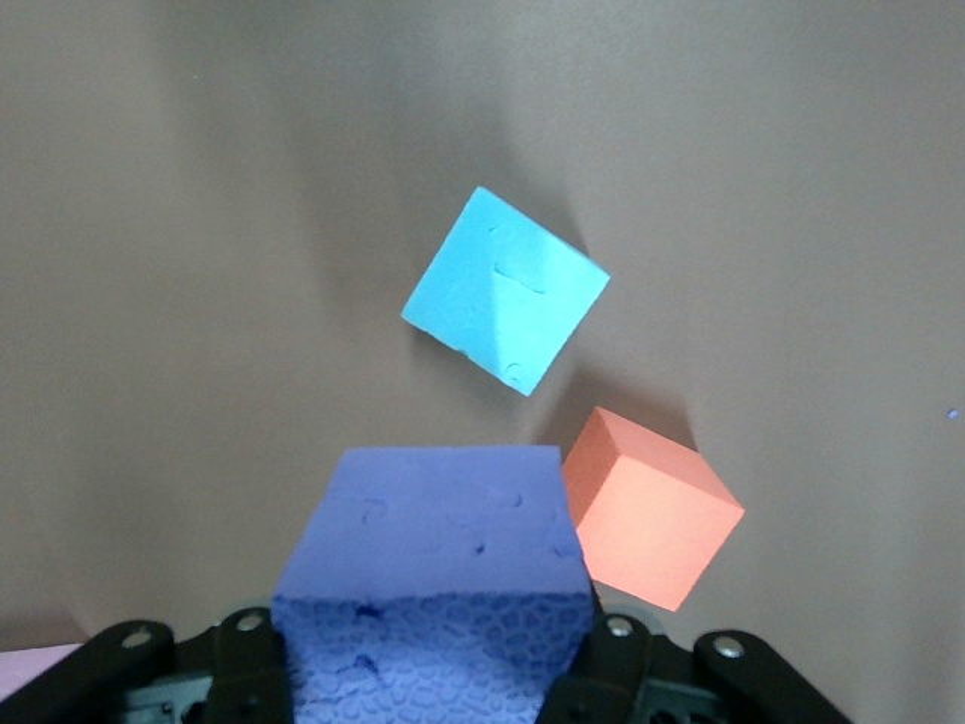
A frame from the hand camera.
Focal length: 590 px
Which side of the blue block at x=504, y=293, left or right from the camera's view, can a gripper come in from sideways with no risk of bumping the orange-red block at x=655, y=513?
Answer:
left
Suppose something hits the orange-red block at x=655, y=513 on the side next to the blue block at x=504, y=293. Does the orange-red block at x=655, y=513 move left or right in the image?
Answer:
right
